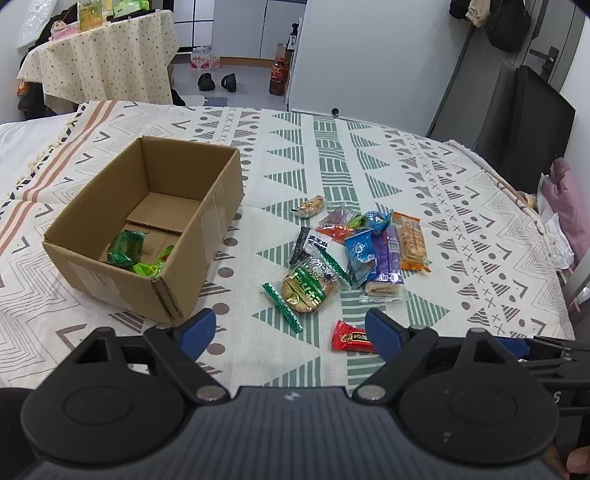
> Judging from the image, how far is the spot at 92,190 from the spot at 176,319 (cm)?
17.9 cm
> Please tell me the depth of the spot at 221,306 as seen from the camera. Answer in cm.
28.1 cm
> Find the distance between the spot at 274,183 and the camera. Answer in cm.
43.3 cm
> Can you tell if the spot at 289,99 is closer to the camera than the spot at 176,319?
No
> If you stretched a string from the spot at 443,37 straight to the spot at 412,112, how long would it be (cm)?
56.6 cm
> Would you say the spot at 92,190 lies more than 50 cm from where the camera is?
No
